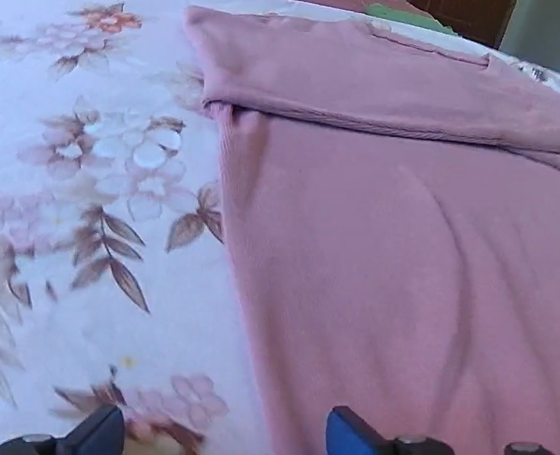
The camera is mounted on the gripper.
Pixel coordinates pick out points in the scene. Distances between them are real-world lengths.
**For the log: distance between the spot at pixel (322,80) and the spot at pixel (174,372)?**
27.3 cm

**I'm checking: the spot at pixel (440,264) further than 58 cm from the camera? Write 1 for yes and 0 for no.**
0

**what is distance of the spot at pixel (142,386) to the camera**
16.5 cm

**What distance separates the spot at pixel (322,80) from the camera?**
38.2 cm

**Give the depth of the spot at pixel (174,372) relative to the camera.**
17.2 cm

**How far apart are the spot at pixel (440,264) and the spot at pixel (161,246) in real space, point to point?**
13.2 cm

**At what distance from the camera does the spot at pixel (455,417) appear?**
17.9 cm

